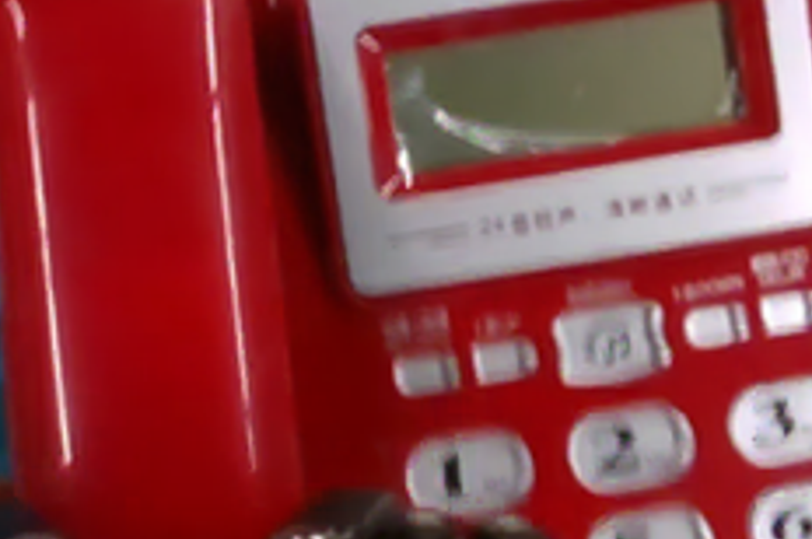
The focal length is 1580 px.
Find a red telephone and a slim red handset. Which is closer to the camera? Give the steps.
Red telephone: at (435, 225), depth ~ 29.1 cm
Slim red handset: at (148, 383), depth ~ 24.3 cm
Depths: 24.3 < 29.1
Closer to the camera: slim red handset
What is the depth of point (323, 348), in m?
0.29
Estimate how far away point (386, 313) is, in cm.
29.3
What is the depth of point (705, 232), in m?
0.29
